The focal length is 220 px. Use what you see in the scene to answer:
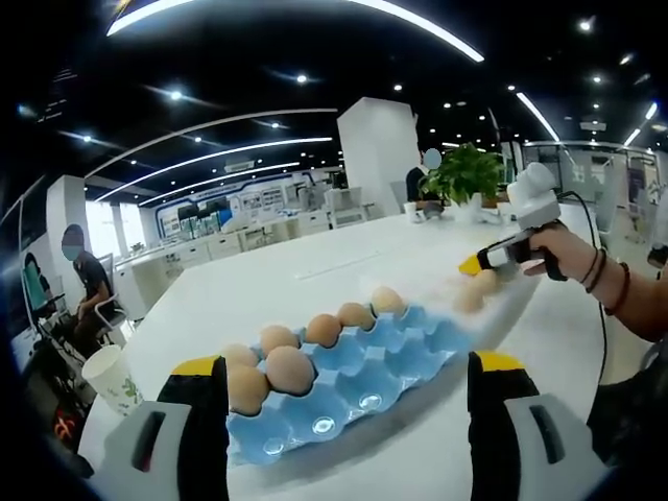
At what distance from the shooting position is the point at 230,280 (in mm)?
612

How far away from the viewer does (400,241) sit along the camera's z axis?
725 mm

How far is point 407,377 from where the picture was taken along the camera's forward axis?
0.16m

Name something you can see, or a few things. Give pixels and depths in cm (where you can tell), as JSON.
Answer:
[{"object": "blue egg tray", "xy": [360, 366], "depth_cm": 17.6}, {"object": "paper cup", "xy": [110, 378]}]

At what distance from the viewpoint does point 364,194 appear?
12.751 ft

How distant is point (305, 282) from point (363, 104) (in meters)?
3.72

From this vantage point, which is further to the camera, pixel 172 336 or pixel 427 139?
pixel 427 139

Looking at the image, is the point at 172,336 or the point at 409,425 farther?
the point at 172,336

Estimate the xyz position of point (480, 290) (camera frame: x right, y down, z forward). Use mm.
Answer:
(174, 47, 240)

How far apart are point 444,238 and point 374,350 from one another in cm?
59.2

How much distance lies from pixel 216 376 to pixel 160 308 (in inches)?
23.50

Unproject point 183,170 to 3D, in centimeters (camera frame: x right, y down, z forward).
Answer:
(-439.4, -228.5, 457.8)

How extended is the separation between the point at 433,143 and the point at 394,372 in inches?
238.33

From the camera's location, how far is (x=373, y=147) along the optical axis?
130.81 inches

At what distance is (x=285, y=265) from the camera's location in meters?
0.67

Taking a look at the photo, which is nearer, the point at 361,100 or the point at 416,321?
the point at 416,321

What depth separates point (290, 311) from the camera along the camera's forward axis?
1.256ft

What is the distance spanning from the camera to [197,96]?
2119mm
